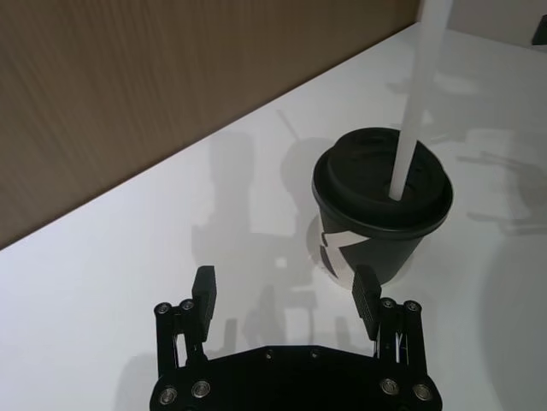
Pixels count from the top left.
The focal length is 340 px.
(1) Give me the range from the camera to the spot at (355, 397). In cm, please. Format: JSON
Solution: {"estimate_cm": 11.3}
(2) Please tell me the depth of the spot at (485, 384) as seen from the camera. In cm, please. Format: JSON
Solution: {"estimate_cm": 22.7}
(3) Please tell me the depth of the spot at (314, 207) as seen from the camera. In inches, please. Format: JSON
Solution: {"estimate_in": 13.5}
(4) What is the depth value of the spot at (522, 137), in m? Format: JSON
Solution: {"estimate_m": 0.427}
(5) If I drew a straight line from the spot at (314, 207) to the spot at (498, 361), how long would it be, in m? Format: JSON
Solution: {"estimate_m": 0.193}
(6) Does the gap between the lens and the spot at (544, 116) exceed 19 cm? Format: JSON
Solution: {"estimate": true}
